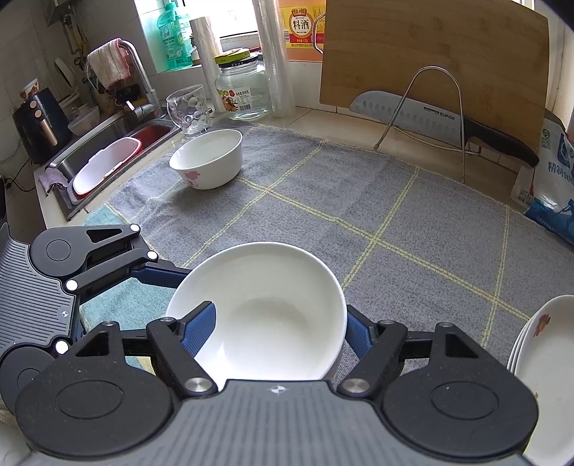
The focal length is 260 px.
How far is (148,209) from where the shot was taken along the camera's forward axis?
0.36 m

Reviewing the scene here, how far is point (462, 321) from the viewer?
7.70 inches

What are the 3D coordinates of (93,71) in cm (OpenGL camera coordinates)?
(-55.2, 52.3, -52.5)

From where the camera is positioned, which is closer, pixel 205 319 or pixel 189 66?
pixel 205 319

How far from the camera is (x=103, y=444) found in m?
0.03

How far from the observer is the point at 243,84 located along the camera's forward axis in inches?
17.62

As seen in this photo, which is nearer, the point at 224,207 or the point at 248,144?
the point at 224,207

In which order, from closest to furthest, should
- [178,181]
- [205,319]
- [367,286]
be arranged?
1. [205,319]
2. [367,286]
3. [178,181]

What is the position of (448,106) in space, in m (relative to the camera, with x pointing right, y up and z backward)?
(0.235, 0.193, -0.275)

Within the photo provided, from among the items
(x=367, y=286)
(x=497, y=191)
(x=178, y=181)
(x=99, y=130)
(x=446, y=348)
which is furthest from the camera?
(x=99, y=130)

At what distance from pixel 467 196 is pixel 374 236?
0.16 m

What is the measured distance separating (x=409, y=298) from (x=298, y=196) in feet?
0.60

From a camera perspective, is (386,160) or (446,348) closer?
(446,348)

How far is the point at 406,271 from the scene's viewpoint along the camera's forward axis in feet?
0.79

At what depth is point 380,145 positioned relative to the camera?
386 millimetres

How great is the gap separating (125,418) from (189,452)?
0.02 meters

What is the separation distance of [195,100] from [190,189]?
217mm

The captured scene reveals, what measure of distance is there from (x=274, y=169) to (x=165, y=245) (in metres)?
0.19

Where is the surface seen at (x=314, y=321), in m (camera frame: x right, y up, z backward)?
(0.021, -0.044, -0.149)

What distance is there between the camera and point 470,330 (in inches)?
7.41

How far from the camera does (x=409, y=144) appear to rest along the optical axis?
1.241ft

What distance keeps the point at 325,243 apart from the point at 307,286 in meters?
0.13

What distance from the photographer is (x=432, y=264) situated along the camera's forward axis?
0.786 ft
